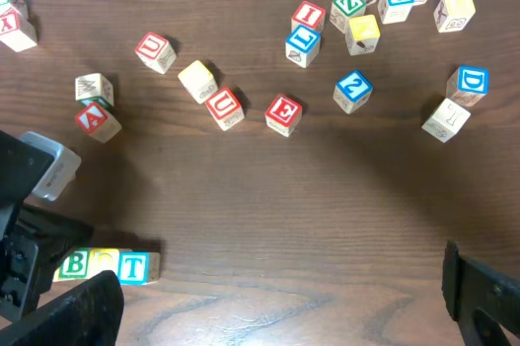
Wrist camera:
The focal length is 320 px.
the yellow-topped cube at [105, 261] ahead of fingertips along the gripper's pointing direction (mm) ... 177
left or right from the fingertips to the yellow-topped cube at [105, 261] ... left
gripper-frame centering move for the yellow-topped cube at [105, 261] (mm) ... left: 169 and down: 135
